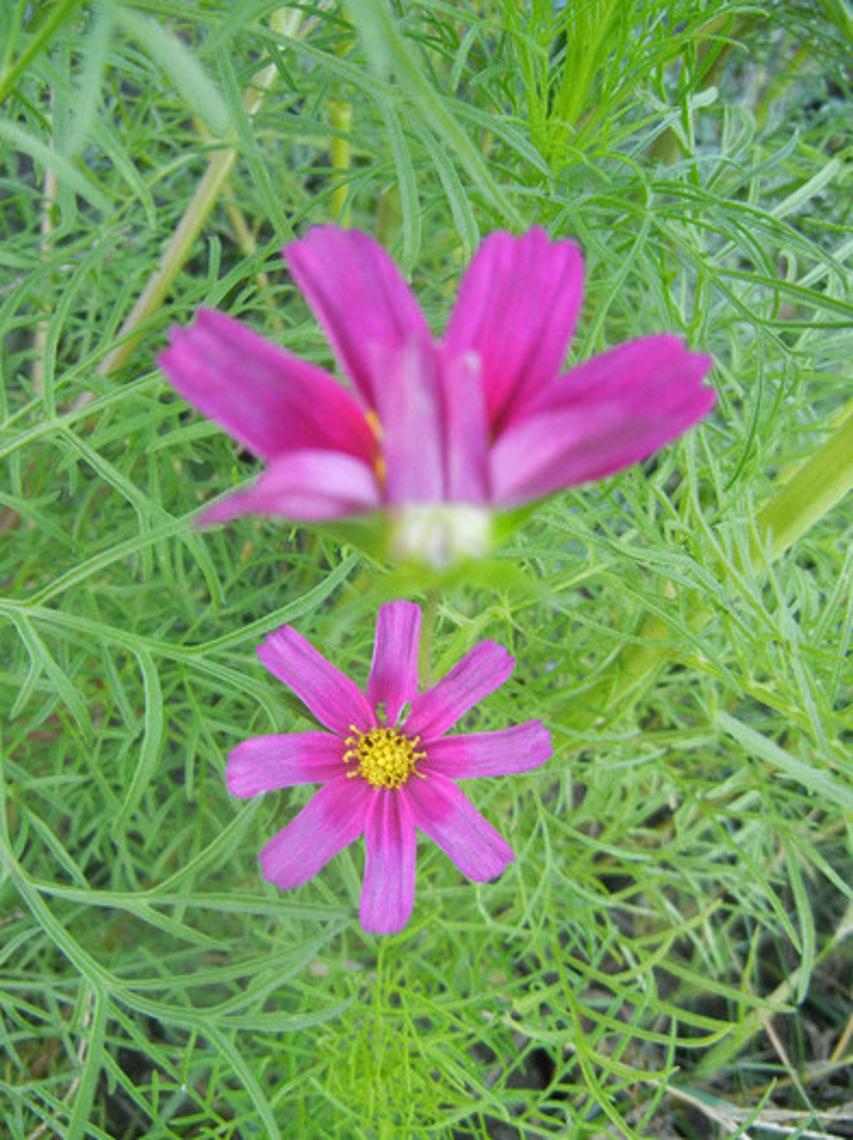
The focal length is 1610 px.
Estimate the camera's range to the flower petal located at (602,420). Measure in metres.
Roughly 0.186 metres.
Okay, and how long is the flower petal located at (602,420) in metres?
I'd put the flower petal located at (602,420) at 0.030 metres.
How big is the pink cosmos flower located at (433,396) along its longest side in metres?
Looks like 0.065 metres.
